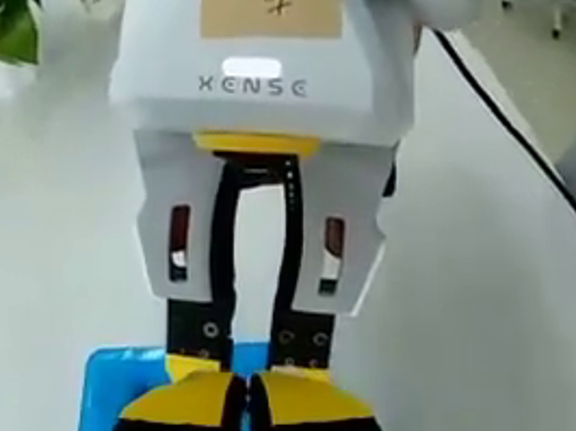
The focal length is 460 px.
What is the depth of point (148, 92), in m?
0.081
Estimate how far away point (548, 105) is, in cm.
143.3
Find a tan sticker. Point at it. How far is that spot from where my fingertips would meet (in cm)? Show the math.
Where the fingertips would meet: pixel (256, 381), depth ≈ 11.6 cm
Tan sticker: pixel (250, 1), depth ≈ 7.8 cm
Forward = object depth − fingertip depth = 7.8 − 11.6 = -3.8 cm
Right of the fingertips ≈ -0.2 cm
Down from the fingertips ≈ -8.8 cm
Total distance = √(forward² + right² + down²) = √((-3.8)² + (-0.2)² + (-8.8)²) = 9.6 cm
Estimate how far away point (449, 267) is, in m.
0.305
